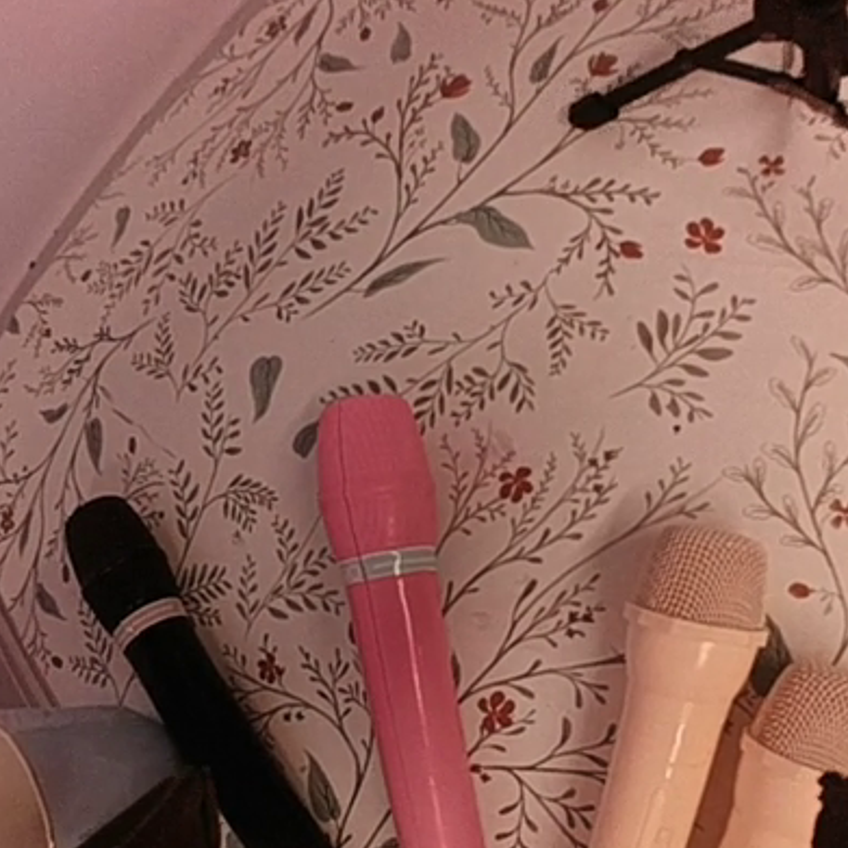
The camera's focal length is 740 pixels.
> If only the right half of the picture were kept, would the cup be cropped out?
yes
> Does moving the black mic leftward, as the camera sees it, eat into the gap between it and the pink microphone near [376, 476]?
no
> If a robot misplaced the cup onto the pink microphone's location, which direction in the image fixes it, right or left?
left
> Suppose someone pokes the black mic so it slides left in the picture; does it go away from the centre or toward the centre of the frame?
away from the centre
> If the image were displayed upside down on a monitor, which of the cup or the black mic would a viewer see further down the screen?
the black mic
